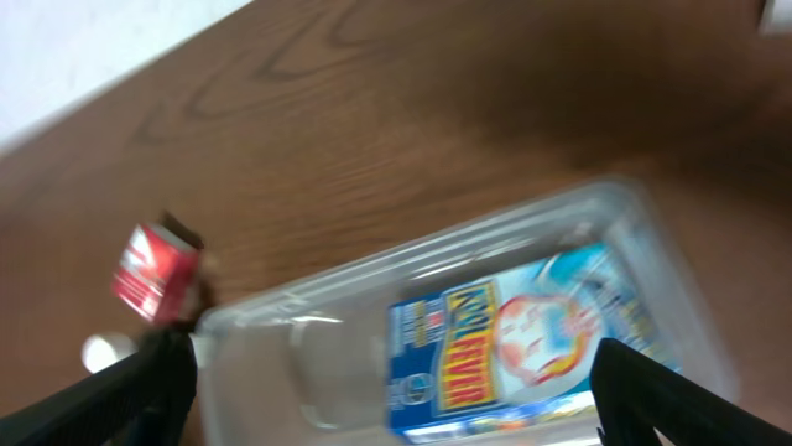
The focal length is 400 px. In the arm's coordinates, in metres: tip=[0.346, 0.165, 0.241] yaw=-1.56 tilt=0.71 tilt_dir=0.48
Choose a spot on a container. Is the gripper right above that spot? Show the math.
Container: at (292, 377)
Spot straight below the gripper: (498, 324)
Gap right in the image ≈ -0.199 m
Gap up in the image ≈ -0.057 m
Image right, in the arm's axes = (cos(yaw), sin(yaw)) = (cos(-1.56), sin(-1.56)) = (0.011, -1.000)
Image up, in the arm's axes = (-sin(yaw), cos(yaw)) = (1.000, 0.011)
Move = gap right * image right + gap up * image up = -0.199 * (0.011, -1.000) + (-0.057) * (1.000, 0.011) = (-0.059, 0.198) m
New position = tip + move = (0.346, 0.165) + (-0.059, 0.198) = (0.287, 0.363) m
Length of the move = sqrt((-0.059)^2 + 0.198^2) = 0.207 m
Lined up (within 0.02 m)? 0.207 >= 0.02, so no
